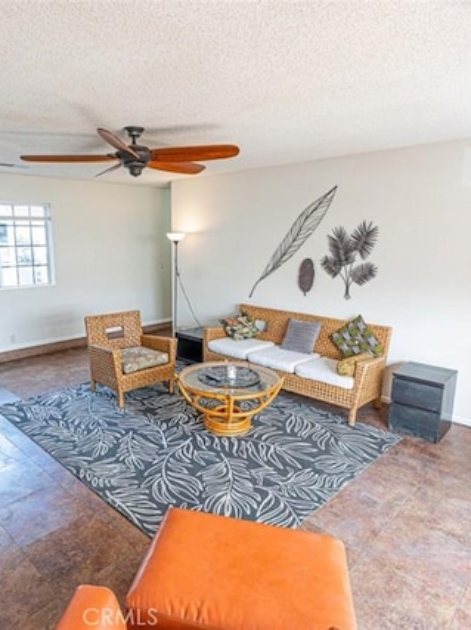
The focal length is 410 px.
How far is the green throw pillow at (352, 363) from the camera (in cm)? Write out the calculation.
Edge pixels: (335, 367), (374, 358)
True size ≈ 38.6 cm
Size in pixels = sqrt((374 - 335)^2 + (367 - 358)^2) = 40 px
Depth = focal length * true size / size in pixels = 410 * 38.6 / 40 = 395.6 cm
